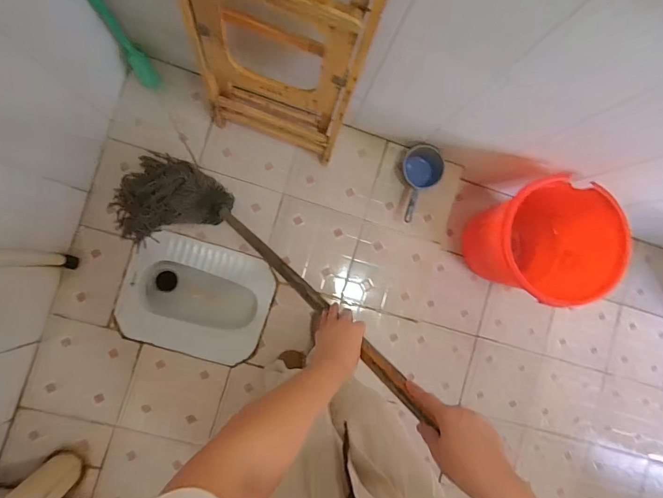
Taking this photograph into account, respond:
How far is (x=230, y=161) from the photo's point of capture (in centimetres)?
123.6

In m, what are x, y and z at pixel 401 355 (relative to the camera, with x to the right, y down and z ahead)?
(0.260, 0.395, 1.337)

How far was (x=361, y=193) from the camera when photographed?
1.293 meters

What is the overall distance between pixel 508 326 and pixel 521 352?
0.116 metres

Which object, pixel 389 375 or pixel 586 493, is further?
pixel 586 493

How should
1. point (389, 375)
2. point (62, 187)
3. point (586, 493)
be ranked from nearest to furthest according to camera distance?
point (389, 375)
point (62, 187)
point (586, 493)

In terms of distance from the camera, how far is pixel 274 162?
1245 mm

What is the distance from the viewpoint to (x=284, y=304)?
1257 mm

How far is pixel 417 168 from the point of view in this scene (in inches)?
50.06

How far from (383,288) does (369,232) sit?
0.212 meters

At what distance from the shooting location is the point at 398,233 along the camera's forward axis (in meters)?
1.307

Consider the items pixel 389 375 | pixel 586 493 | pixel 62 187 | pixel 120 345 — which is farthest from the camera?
pixel 586 493

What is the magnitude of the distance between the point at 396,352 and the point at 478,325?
1.284ft

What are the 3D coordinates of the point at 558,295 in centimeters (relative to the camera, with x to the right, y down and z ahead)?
(89.0, 18.2, 140.6)

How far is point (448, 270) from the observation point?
1404 mm

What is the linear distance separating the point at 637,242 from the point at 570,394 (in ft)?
2.293

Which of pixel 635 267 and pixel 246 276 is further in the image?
pixel 635 267

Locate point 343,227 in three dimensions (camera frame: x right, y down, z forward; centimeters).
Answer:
(4.4, -7.7, 128.3)

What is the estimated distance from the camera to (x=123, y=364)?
1201 mm

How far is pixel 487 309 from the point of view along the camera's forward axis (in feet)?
4.747

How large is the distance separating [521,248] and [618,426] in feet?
2.865

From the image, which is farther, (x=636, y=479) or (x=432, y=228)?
(x=636, y=479)

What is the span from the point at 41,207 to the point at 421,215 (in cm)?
120.8
